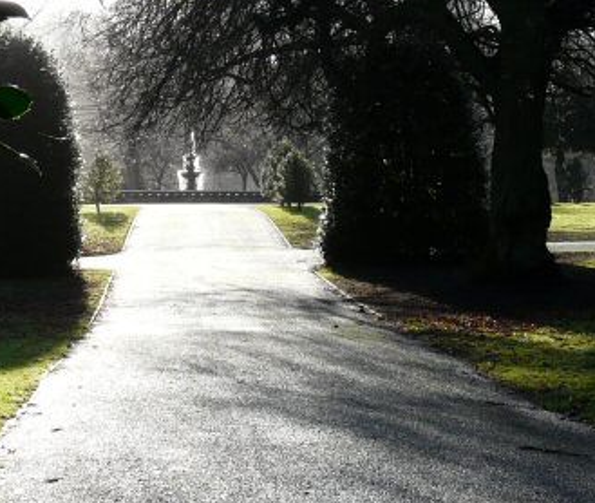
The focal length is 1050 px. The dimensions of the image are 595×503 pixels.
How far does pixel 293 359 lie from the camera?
10.7m

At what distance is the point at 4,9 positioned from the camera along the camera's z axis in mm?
1799

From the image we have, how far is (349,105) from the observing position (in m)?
19.4

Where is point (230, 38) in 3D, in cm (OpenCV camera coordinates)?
(-100, -319, 1562)

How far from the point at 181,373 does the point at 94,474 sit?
348cm

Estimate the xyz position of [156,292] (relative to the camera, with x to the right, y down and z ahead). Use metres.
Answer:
(-2.30, 0.66, 17.27)

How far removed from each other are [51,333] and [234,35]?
5.38 metres

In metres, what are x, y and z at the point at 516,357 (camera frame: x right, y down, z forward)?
(2.28, 1.10, 11.00)

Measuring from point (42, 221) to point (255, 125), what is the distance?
5146 millimetres

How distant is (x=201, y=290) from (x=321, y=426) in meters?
9.84

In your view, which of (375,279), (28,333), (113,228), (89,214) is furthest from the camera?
(89,214)

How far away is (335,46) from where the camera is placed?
17.5 m

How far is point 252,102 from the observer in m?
18.1

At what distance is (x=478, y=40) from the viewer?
1779 cm

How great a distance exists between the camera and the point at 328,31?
17.0 meters

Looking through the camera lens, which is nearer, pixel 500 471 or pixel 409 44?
pixel 500 471

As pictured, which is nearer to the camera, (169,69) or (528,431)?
(528,431)

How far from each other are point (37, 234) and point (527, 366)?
11.1m

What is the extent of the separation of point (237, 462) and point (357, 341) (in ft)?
17.8

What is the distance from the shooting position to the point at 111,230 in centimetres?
3311

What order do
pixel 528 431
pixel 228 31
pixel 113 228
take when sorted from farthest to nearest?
pixel 113 228
pixel 228 31
pixel 528 431

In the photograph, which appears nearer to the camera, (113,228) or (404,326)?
(404,326)

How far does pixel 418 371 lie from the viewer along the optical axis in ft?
33.5
